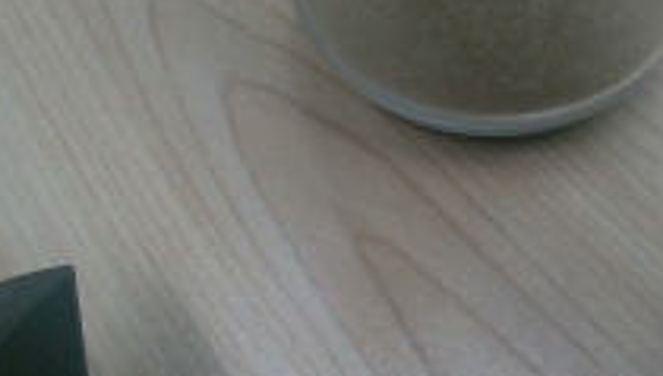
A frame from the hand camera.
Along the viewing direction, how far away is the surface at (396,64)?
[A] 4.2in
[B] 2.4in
A
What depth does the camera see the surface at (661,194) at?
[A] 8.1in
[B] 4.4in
B
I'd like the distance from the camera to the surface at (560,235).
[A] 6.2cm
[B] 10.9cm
B
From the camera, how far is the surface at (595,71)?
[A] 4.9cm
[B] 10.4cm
B
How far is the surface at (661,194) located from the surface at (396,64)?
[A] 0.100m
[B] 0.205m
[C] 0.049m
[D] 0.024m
C
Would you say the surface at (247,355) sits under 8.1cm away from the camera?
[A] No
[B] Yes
A
